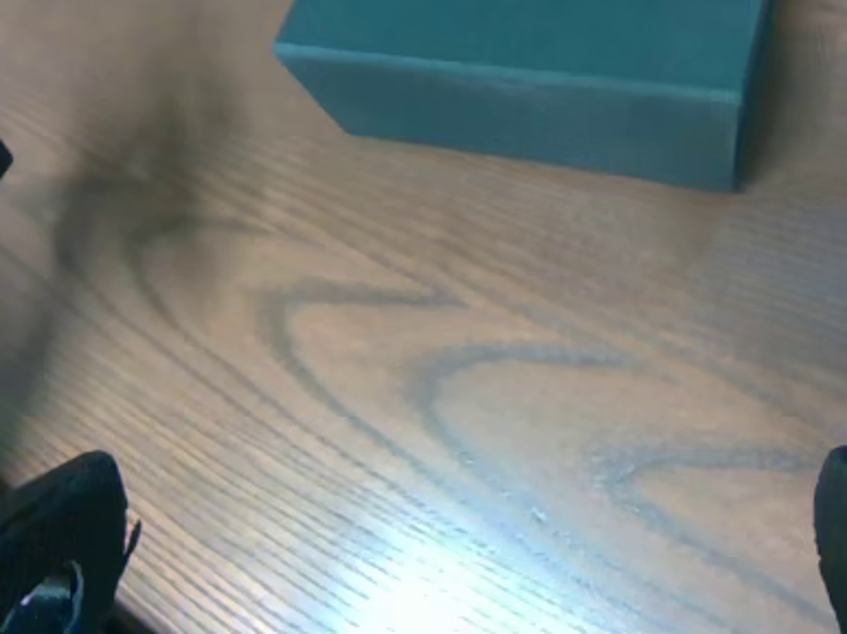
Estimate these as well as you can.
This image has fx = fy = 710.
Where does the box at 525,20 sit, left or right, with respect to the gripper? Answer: right
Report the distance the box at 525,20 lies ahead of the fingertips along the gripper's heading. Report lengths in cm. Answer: approx. 22.4 centimetres
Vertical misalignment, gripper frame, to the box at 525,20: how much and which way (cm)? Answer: 3.5 centimetres up
